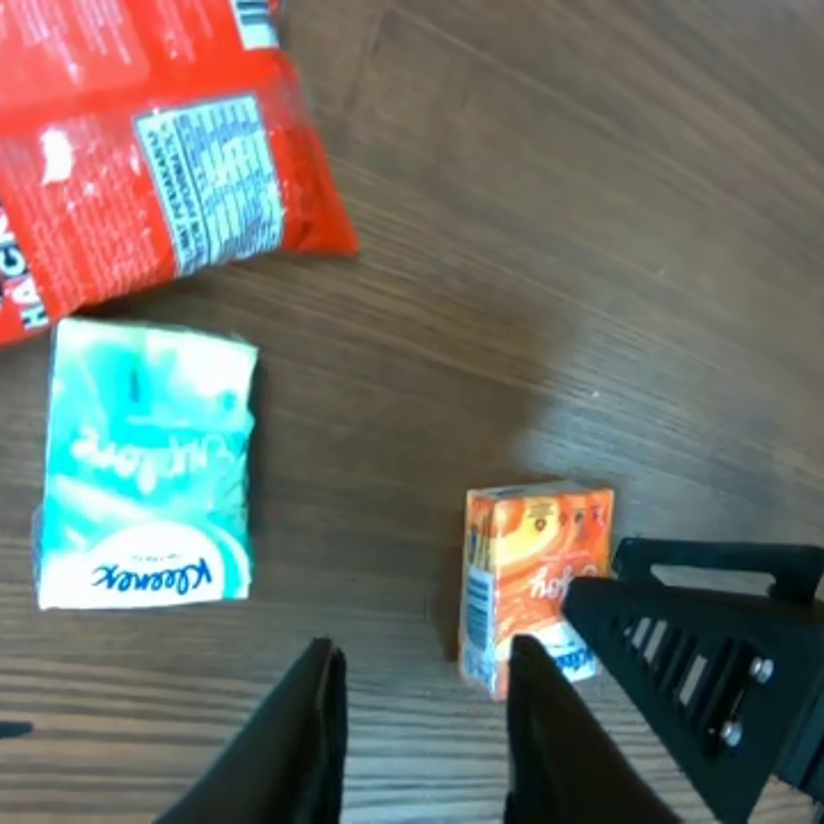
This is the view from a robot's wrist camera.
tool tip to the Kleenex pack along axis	0.086 m
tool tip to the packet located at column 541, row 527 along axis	0.148 m
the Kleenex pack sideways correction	left by 0.071 m
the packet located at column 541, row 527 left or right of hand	right
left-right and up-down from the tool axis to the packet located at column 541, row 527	right by 0.041 m, then down by 0.080 m
